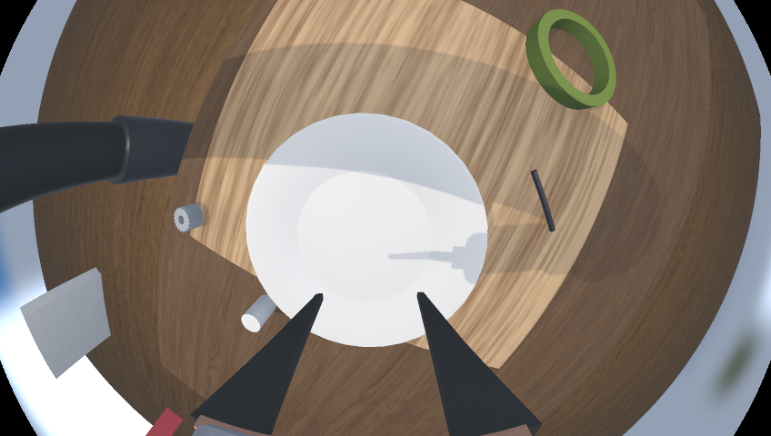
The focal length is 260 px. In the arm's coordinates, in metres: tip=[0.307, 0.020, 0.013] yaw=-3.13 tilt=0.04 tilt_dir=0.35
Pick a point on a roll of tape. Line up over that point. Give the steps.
Roll of tape: pixel (550, 71)
Where the gripper would land: (376, 256)
Gap right in the picture ≈ 0.147 m
Gap up in the picture ≈ 0.157 m
Picture right, in the arm's axes = (cos(yaw), sin(yaw)) = (cos(-3.13), sin(-3.13)) = (-1.000, -0.012)
Picture up, in the arm's axes = (-sin(yaw), cos(yaw)) = (0.012, -1.000)
Move = gap right × picture right + gap up × picture up = 0.147 × (-1.000, -0.012) + 0.157 × (0.012, -1.000) = (-0.145, -0.159) m
Target = tip + move = (0.307, 0.020) + (-0.145, -0.159) = (0.162, -0.139) m
Length of the move = √((-0.145)² + (-0.159)²) = 0.215 m
Already lined up (within 0.02 m)? 0.215 ≥ 0.02, so no
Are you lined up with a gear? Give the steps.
Gear: pixel (188, 217)
Where the gripper would land: (376, 256)
Gap right in the picture ≈ -0.178 m
Gap up in the picture ≈ 0.040 m
Picture right, in the arm's axes = (cos(yaw), sin(yaw)) = (cos(-3.13), sin(-3.13)) = (-1.000, -0.012)
Picture up, in the arm's axes = (-sin(yaw), cos(yaw)) = (0.012, -1.000)
Move = gap right × picture right + gap up × picture up = -0.178 × (-1.000, -0.012) + 0.040 × (0.012, -1.000) = (0.178, -0.038) m
Target = tip + move = (0.307, 0.020) + (0.178, -0.038) = (0.485, -0.018) m
Length of the move = √(0.178² + (-0.038)²) = 0.182 m
Lined up (within 0.02 m)? 0.182 ≥ 0.02, so no
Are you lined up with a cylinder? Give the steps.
Cylinder: pixel (258, 313)
Where the gripper would land: (376, 256)
Gap right in the picture ≈ -0.107 m
Gap up in the picture ≈ -0.048 m
Picture right, in the arm's axes = (cos(yaw), sin(yaw)) = (cos(-3.13), sin(-3.13)) = (-1.000, -0.012)
Picture up, in the arm's axes = (-sin(yaw), cos(yaw)) = (0.012, -1.000)
Move = gap right × picture right + gap up × picture up = -0.107 × (-1.000, -0.012) + (-0.048) × (0.012, -1.000) = (0.106, 0.049) m
Target = tip + move = (0.307, 0.020) + (0.106, 0.049) = (0.413, 0.069) m
Length of the move = √(0.106² + 0.049²) = 0.117 m
Lined up (within 0.02 m)? 0.117 ≥ 0.02, so no
